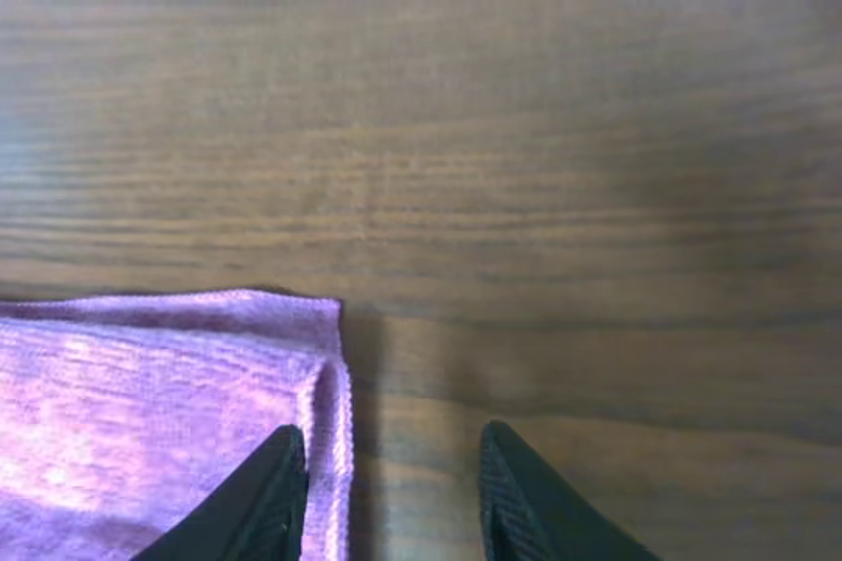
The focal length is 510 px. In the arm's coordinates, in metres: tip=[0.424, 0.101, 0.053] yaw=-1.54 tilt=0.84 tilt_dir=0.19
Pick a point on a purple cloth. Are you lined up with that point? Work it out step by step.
Purple cloth: pixel (83, 407)
Spot straight below the gripper: (422, 474)
Error right in the image ≈ -0.095 m
Error up in the image ≈ 0.017 m
Image right, in the arm's axes = (cos(yaw), sin(yaw)) = (cos(-1.54), sin(-1.54)) = (0.031, -1.000)
Image up, in the arm's axes = (-sin(yaw), cos(yaw)) = (1.000, 0.031)
Move = error right × image right + error up × image up = -0.095 × (0.031, -1.000) + 0.017 × (1.000, 0.031) = (0.014, 0.096) m
Goal = tip + move = (0.424, 0.101) + (0.014, 0.096) = (0.438, 0.197) m
Distance to move = √(0.014² + 0.096²) = 0.097 m
Lined up (within 0.02 m)? 0.097 ≥ 0.02, so no
